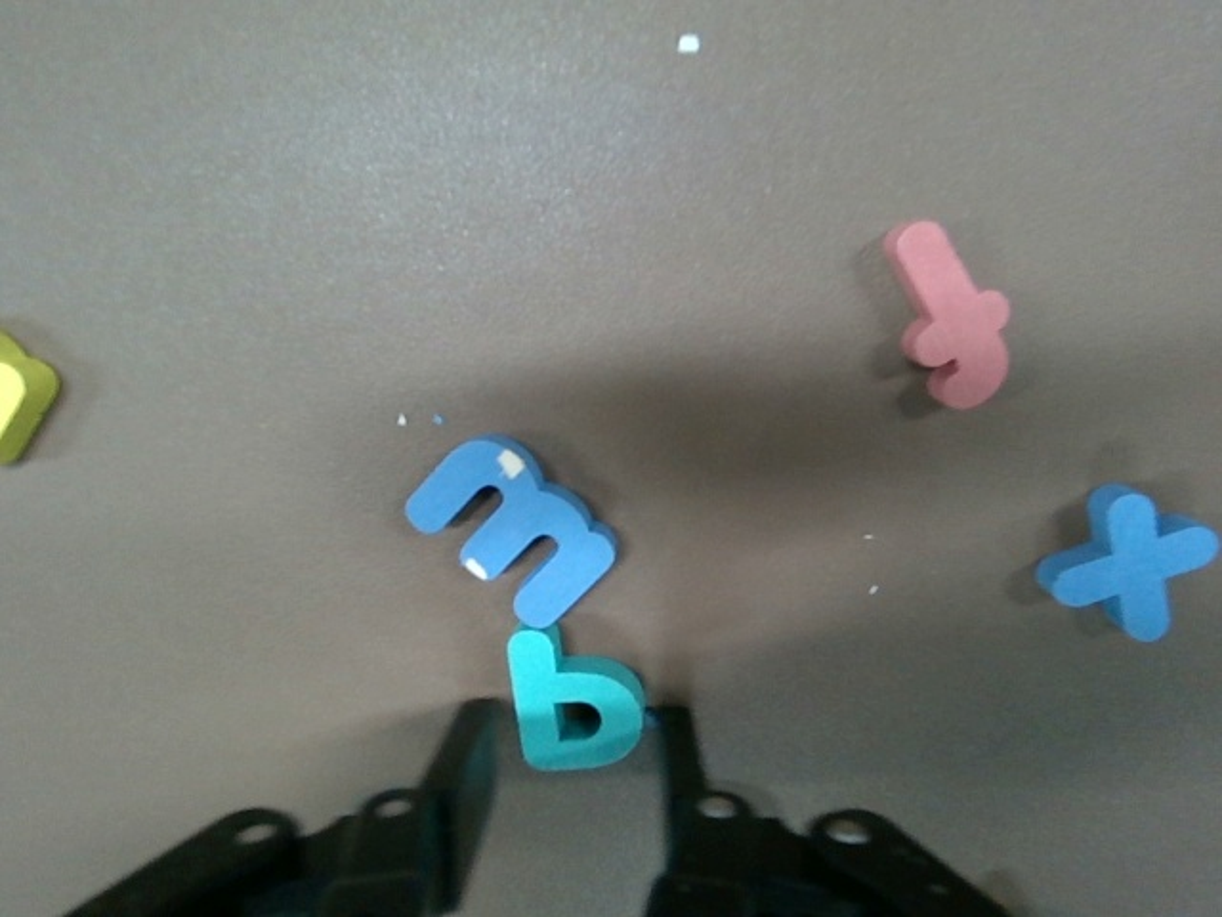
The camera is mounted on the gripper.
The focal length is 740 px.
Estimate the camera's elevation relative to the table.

~138 mm.

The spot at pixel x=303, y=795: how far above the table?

~0 mm.

